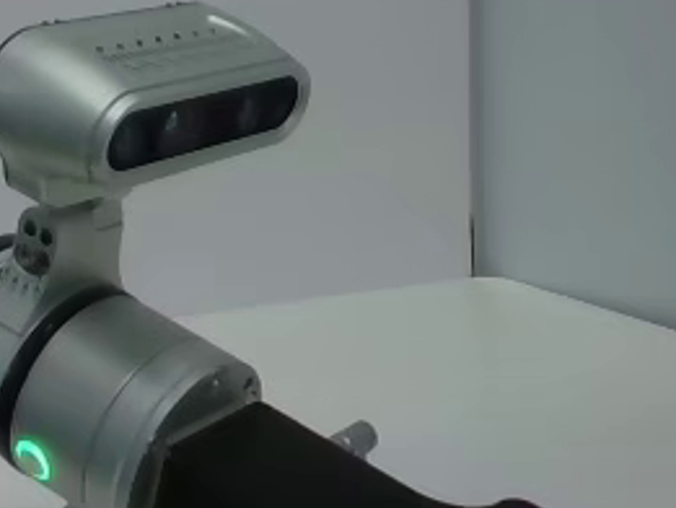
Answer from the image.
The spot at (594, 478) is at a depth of 64.3 cm.
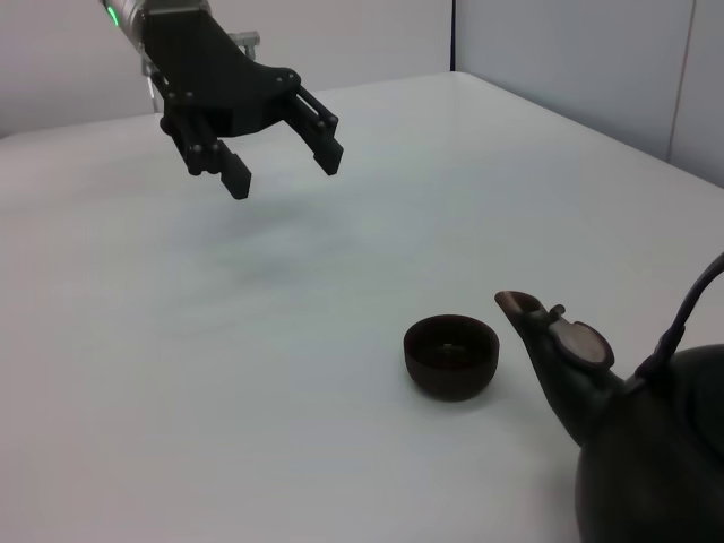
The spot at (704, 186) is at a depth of 59.1 cm.
